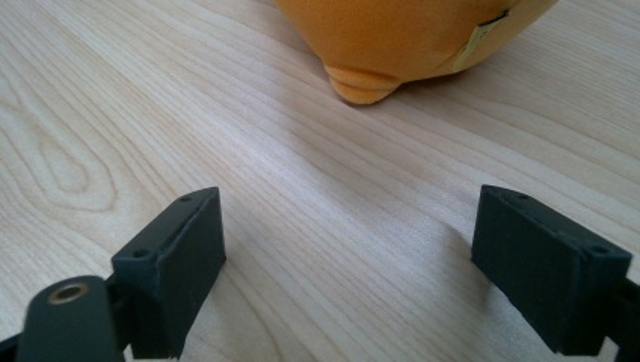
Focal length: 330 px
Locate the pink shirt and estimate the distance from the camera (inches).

I'd need a view that shows the pink shirt, and this one doesn't.

Locate a pale tag and estimate the distance from the camera (inches).

(x=474, y=39), 3.8 inches

How far is point (x=453, y=46) from me, looking through this camera?

approx. 4.0 inches

